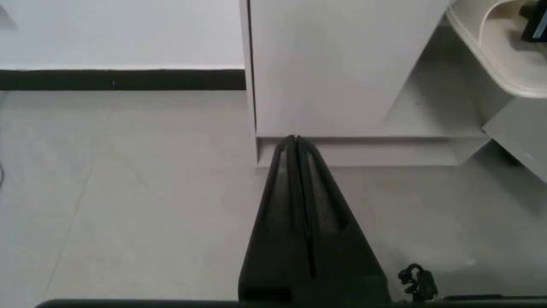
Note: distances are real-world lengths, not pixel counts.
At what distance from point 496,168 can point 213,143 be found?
645 millimetres

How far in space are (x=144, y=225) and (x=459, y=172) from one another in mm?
678

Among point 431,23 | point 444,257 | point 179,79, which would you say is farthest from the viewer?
point 179,79

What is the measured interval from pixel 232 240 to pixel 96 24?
51.6 cm

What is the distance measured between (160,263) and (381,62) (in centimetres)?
49.6

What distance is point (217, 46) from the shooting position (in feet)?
2.03

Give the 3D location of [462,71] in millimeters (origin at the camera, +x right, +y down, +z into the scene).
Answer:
(390, -174, 567)

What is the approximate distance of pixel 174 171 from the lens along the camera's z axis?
0.60 m

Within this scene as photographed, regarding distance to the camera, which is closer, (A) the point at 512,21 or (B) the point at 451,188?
(A) the point at 512,21

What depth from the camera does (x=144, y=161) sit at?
614 millimetres

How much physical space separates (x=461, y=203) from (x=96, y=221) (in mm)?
745

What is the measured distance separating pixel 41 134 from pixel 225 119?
0.42 m

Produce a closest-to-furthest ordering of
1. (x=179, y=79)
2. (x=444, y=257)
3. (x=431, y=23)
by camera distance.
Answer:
(x=431, y=23) → (x=444, y=257) → (x=179, y=79)

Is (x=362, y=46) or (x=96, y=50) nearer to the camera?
(x=362, y=46)

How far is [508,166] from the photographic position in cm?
63.3

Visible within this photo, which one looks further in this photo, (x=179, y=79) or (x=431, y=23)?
(x=179, y=79)

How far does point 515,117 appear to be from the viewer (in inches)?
17.72

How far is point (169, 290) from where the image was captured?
1.608ft

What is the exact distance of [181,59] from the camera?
25.22 inches

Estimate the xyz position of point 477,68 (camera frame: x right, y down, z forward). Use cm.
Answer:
(39.3, -16.9, 53.0)

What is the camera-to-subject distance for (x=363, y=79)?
1.316 ft

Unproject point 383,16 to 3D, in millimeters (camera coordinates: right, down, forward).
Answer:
(129, -161, 321)

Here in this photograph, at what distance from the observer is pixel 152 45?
610mm
